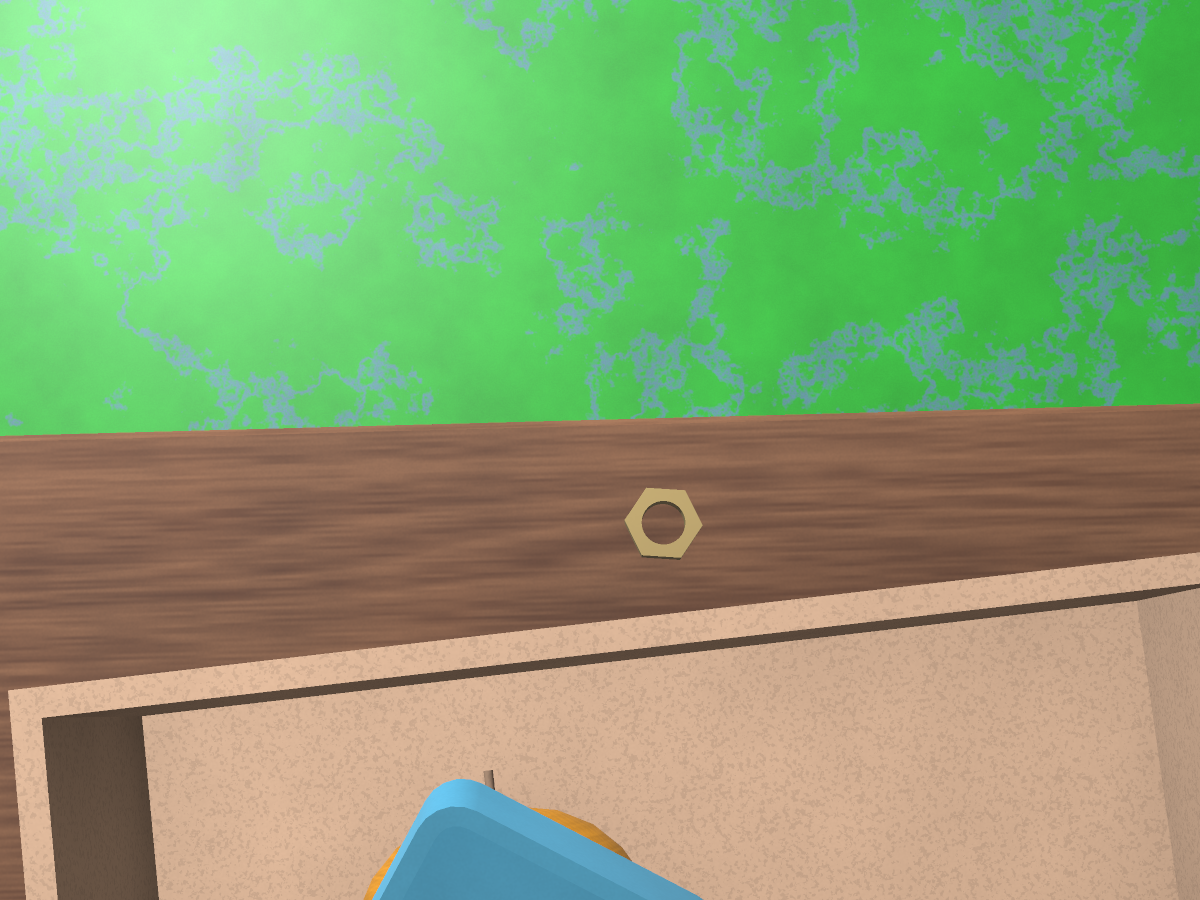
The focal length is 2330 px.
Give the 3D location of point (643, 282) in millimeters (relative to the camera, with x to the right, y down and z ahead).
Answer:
(26, -100, 1386)

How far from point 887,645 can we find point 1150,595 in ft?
0.27

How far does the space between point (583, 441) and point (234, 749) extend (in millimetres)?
133

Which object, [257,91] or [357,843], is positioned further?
[257,91]

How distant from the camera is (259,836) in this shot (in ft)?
2.16

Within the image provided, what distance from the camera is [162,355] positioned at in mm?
1383

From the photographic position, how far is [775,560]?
669 mm

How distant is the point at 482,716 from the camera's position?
0.66m

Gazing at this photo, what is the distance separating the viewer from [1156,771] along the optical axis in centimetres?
65.9

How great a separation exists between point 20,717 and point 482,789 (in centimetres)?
11.1

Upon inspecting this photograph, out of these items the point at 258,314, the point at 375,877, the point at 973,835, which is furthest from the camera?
the point at 258,314

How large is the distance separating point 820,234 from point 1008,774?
0.76m

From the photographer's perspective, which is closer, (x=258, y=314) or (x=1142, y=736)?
(x=1142, y=736)

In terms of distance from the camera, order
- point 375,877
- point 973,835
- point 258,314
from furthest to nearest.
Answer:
1. point 258,314
2. point 973,835
3. point 375,877

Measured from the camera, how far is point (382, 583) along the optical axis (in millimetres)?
669

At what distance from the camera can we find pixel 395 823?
2.162 feet

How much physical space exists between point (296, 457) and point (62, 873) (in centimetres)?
16.3

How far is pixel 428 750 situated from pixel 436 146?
783 mm

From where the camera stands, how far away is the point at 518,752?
661 mm

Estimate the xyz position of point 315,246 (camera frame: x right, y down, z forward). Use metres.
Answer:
(-0.170, -0.121, 1.390)

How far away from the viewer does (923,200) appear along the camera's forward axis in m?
1.39

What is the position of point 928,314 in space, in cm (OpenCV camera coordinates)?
(19.5, -8.0, 138.3)

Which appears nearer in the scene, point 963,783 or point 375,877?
point 375,877
